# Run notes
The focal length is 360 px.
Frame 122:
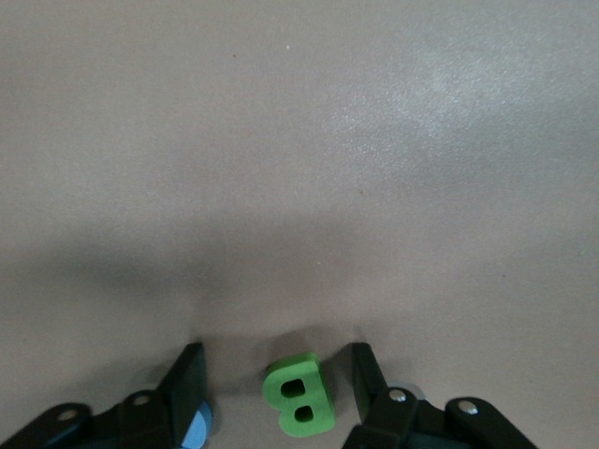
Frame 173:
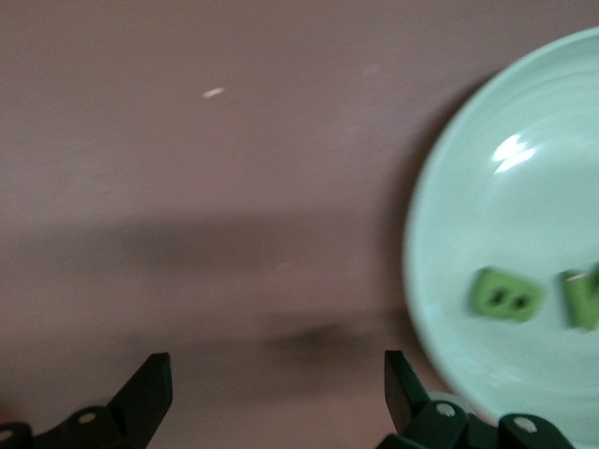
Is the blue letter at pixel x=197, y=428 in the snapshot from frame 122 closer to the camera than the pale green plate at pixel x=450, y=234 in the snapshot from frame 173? Yes
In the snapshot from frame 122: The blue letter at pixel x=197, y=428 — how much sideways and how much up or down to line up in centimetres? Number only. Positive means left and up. (3.2, -2.2)
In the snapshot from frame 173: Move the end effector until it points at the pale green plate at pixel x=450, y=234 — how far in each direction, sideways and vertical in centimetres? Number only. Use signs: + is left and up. (-8.7, 5.3)
